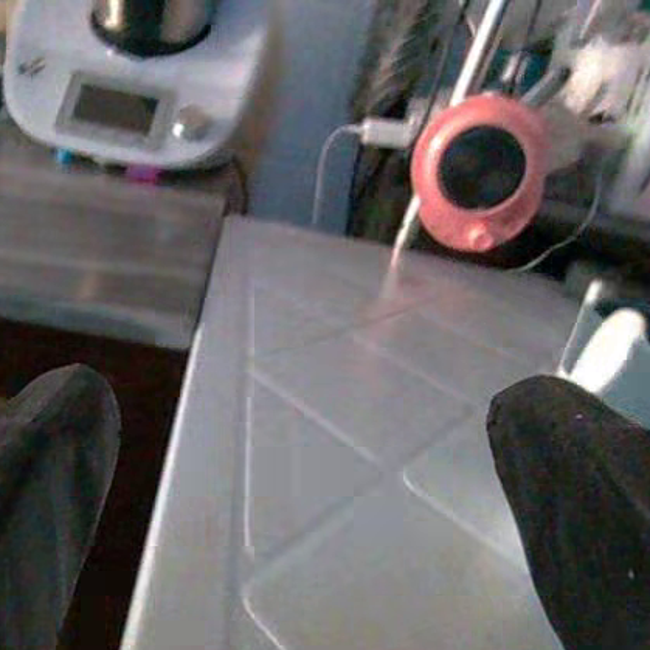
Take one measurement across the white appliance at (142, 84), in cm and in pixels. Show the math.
Real size: about 29.0 cm
Edges: (5, 84), (255, 84)
Apparent size = 255 - 5 = 250 px
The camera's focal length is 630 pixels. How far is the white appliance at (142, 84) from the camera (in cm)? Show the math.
Depth = focal length * real size / apparent size = 630 * 29.0 / 250 = 73.1 cm
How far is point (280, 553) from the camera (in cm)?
21.3
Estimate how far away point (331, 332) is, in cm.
41.3
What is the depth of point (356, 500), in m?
0.25
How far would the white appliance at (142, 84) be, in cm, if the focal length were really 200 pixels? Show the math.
Depth = focal length * real size / apparent size = 200 * 29.0 / 250 = 23.2 cm
